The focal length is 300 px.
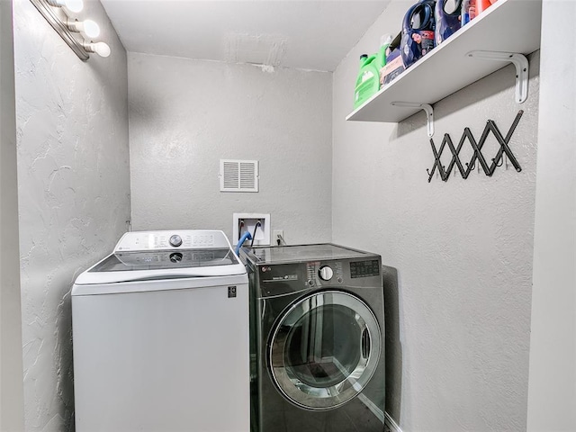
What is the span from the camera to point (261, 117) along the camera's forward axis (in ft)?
7.64

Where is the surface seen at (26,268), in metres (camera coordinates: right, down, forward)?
(-0.82, 0.17, 0.94)

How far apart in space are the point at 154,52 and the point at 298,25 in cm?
106

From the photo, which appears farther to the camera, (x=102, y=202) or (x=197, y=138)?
(x=197, y=138)

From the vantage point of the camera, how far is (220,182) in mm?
2268

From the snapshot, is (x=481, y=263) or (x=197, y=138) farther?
(x=197, y=138)

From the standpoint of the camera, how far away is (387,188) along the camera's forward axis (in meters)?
1.68

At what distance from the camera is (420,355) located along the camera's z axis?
4.71 feet

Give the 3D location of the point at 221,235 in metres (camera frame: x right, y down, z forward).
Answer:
(-0.45, 0.13, 2.05)

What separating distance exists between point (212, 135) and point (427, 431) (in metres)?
2.18

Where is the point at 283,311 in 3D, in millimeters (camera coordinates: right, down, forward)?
(-20, 468, 1460)

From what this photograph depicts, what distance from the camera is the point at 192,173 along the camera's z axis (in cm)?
222

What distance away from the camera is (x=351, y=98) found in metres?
2.13

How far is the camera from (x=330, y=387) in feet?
5.09

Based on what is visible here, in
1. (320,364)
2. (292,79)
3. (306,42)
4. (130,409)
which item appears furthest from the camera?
(292,79)

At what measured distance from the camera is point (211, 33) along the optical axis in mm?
1889

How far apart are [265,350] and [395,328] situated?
73 centimetres

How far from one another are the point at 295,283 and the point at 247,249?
0.69m

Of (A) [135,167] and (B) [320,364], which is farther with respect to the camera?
(A) [135,167]

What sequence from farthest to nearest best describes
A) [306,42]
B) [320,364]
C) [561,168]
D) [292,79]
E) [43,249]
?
[292,79] → [306,42] → [320,364] → [43,249] → [561,168]

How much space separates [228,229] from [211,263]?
0.80 meters

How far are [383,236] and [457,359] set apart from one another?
0.71 metres

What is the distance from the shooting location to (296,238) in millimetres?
2418
